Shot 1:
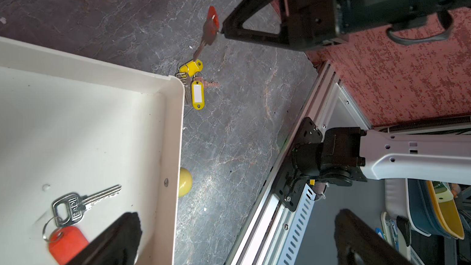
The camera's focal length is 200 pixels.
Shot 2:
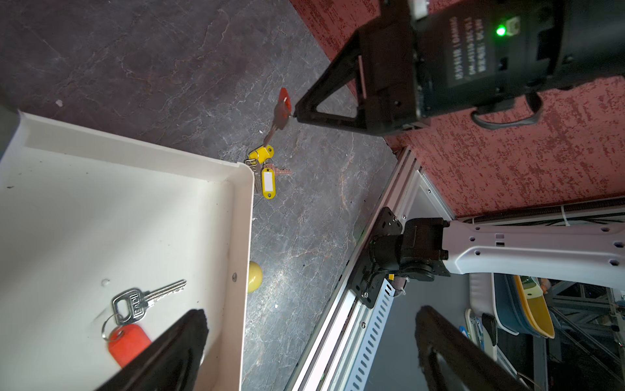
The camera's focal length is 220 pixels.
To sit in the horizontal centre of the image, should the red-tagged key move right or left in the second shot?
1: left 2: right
2: right
